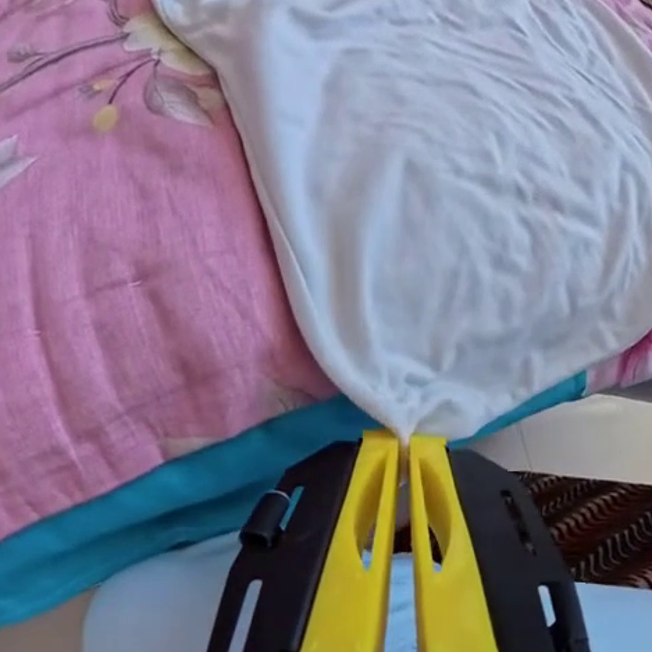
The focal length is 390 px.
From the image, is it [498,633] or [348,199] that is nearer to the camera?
[498,633]

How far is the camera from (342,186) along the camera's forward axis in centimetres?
21.1

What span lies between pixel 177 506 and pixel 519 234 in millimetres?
264

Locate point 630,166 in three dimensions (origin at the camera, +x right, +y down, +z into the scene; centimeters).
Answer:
(25.0, -16.0, 26.9)

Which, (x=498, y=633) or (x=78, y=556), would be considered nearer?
(x=498, y=633)

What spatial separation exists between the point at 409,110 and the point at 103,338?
0.696 ft

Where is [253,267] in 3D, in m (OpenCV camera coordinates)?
(-0.036, -0.030, 0.200)

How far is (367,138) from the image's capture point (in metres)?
0.218

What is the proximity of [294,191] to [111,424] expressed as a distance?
145mm

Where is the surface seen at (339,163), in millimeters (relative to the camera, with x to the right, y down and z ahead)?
(5, -90, 214)

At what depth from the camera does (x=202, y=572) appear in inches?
7.94

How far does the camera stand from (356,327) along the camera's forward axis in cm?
19.3

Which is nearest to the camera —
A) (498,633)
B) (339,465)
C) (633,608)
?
(498,633)

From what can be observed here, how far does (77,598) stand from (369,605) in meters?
0.283

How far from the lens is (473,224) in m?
0.221

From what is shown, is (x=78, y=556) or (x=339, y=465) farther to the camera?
(x=78, y=556)

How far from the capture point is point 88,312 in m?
0.183

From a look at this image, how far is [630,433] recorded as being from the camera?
955mm

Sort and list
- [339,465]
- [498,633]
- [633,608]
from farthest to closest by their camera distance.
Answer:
[633,608], [339,465], [498,633]

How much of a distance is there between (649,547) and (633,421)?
0.898 m

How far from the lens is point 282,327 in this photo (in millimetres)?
198

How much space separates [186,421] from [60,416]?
67 mm

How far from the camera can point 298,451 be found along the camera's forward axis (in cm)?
20.9
